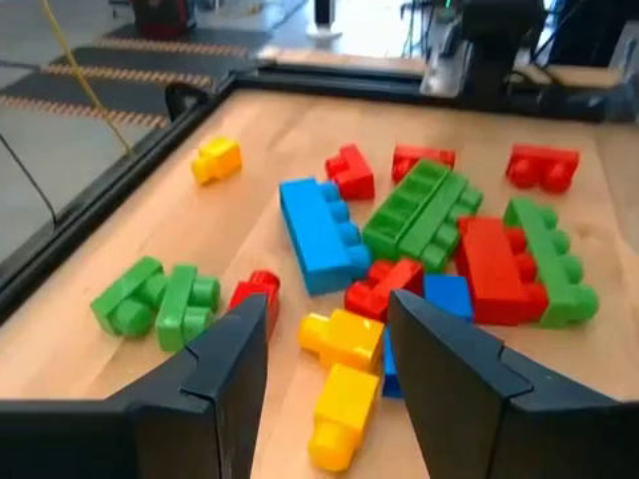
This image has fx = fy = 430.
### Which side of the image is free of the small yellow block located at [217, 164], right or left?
Right

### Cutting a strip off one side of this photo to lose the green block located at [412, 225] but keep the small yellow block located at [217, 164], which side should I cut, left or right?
Right

